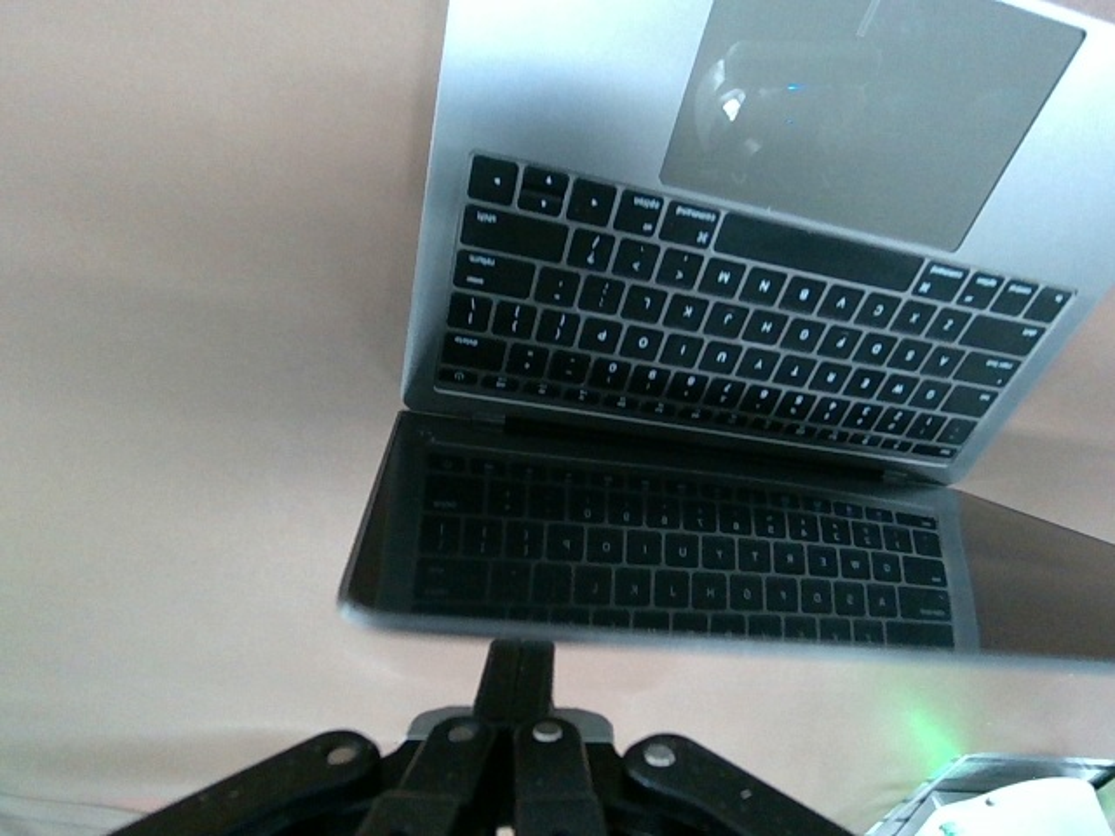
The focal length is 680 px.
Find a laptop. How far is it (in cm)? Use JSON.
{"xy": [756, 256], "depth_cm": 27.8}
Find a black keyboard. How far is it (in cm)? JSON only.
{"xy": [605, 296], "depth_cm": 28.2}
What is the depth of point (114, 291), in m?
0.267
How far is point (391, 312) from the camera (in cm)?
28.3
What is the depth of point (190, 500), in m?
0.334
